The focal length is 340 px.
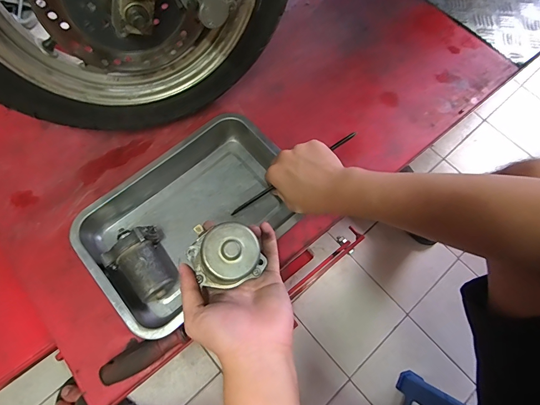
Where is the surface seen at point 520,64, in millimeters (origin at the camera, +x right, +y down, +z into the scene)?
(469, -259, 643)

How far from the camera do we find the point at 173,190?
0.53 metres

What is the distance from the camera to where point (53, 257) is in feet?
1.59

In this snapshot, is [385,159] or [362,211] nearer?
[362,211]

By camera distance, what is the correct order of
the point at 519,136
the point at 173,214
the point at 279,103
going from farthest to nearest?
the point at 519,136
the point at 279,103
the point at 173,214

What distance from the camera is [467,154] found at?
93.7 cm

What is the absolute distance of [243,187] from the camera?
532 mm

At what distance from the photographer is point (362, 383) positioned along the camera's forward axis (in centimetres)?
73.8

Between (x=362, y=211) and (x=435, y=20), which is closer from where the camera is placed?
(x=362, y=211)

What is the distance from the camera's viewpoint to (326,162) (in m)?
0.43

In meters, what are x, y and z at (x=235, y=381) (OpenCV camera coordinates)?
(-0.029, 0.146, 0.276)

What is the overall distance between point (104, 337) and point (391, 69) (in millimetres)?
646

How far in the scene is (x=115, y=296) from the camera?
1.408 ft

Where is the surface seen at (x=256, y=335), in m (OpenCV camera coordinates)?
(-0.012, 0.114, 0.290)

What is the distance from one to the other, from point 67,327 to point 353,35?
2.263 ft

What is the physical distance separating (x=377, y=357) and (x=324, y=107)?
559 millimetres

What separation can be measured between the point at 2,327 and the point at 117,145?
1.002ft

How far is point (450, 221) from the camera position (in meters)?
0.35

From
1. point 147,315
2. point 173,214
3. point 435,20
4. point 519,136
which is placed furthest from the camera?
point 519,136

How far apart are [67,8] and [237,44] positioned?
218 millimetres

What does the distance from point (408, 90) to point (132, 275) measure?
55.3 centimetres

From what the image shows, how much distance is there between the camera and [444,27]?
683mm

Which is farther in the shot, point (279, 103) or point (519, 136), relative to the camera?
point (519, 136)
